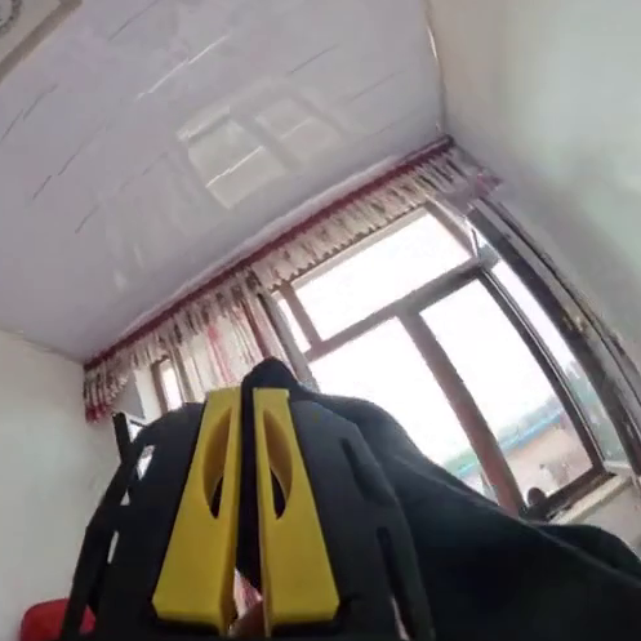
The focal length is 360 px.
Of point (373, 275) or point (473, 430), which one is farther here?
point (373, 275)

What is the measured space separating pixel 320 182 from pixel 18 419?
2903 millimetres

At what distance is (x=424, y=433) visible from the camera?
7.813 ft

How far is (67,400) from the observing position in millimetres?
2498

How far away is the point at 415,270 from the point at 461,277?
1.224ft

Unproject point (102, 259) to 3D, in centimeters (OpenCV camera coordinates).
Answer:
(-154.6, -50.3, 232.6)

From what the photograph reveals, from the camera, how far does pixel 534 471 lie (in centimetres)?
212.1

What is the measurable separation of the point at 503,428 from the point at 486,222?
1.500 m

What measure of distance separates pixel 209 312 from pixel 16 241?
1.559 meters

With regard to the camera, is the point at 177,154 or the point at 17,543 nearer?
the point at 17,543

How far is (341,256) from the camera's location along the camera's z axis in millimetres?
3188

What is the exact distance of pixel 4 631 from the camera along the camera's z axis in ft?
2.831

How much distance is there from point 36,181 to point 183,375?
1.741 metres

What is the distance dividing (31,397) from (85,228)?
54.20 inches

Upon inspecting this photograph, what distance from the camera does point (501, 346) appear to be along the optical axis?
102.21 inches

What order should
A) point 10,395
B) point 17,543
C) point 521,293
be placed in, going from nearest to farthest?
point 17,543 < point 10,395 < point 521,293

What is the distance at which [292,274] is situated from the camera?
2918 millimetres

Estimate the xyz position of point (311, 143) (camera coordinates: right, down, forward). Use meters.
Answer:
(-0.015, -1.271, 2.526)

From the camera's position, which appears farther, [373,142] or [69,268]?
[373,142]

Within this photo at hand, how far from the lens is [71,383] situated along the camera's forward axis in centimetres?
266.9

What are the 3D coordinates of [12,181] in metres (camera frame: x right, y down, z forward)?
(-1.696, -0.924, 1.550)

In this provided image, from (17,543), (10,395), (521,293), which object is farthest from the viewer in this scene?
(521,293)

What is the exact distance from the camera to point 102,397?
2699 mm
